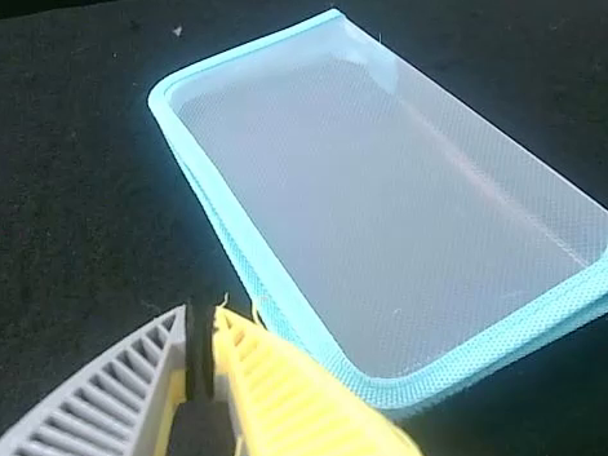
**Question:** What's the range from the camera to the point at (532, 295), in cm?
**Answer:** ~24.7 centimeters.

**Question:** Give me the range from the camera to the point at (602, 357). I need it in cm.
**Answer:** ~22.7 centimeters.

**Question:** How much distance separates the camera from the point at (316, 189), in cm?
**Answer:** ~29.4 centimeters.

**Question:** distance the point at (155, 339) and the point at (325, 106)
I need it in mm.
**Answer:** ~244 millimeters.

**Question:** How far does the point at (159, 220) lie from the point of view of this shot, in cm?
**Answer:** ~28.4 centimeters.

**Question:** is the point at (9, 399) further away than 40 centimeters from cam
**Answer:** Nope.

